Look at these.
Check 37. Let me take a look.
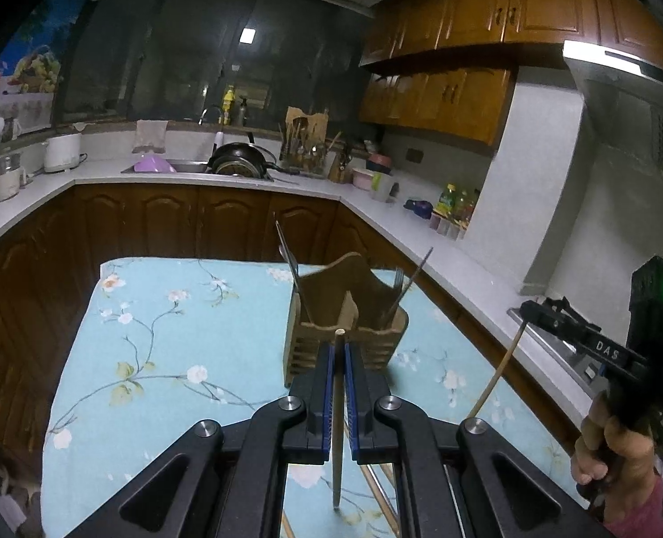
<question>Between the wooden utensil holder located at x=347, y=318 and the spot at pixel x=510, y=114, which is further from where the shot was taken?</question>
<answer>spot at pixel x=510, y=114</answer>
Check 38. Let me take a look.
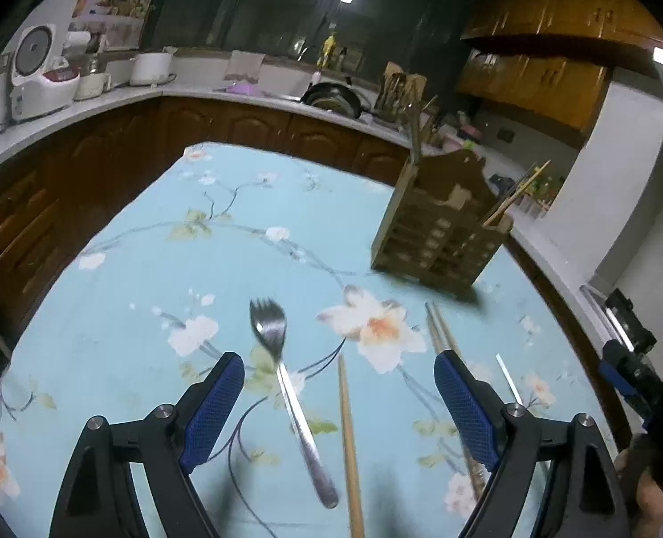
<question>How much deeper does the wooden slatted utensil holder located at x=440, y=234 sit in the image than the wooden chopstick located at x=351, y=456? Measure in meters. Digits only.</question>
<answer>0.170</answer>
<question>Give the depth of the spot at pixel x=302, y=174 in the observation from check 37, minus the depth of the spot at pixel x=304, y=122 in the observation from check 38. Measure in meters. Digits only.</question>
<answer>0.543</answer>
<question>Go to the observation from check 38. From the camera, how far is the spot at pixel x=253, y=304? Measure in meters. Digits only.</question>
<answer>0.259</answer>
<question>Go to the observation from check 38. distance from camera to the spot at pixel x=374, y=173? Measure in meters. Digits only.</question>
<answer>1.416</answer>
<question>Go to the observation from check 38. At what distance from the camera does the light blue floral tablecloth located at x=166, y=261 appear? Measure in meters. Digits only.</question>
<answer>0.269</answer>
